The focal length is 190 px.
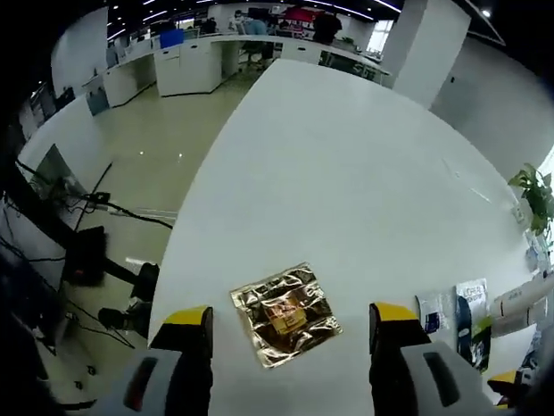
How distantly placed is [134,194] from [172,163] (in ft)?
1.169

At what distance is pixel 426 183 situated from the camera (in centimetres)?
22.6

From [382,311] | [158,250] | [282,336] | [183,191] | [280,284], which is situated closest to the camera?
[382,311]

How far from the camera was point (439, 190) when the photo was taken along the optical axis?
8.84 inches

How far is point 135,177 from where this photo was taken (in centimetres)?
110.9

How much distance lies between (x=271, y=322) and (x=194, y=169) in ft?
4.102

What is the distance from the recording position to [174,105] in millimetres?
1718

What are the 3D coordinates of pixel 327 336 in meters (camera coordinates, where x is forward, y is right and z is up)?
(0.107, 0.035, -0.090)

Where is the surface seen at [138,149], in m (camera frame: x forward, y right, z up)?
(1.278, -1.224, 0.537)

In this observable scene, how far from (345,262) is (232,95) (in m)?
2.308

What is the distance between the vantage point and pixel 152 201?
100.8 centimetres

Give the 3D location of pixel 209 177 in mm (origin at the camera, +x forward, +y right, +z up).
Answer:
(174, -66, 30)

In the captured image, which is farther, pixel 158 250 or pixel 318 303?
pixel 158 250

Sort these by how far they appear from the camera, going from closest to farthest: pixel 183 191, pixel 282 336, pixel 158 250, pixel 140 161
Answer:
1. pixel 282 336
2. pixel 158 250
3. pixel 183 191
4. pixel 140 161

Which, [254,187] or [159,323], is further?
[254,187]

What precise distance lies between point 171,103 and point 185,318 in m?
2.484

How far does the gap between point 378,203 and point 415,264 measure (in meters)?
0.078

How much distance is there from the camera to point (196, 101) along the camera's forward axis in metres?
1.774

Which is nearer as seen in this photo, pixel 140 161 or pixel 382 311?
pixel 382 311

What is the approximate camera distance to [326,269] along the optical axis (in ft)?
0.448

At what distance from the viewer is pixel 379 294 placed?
0.418 feet

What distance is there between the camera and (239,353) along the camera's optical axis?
9.5 centimetres

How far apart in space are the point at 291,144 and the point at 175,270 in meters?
0.182
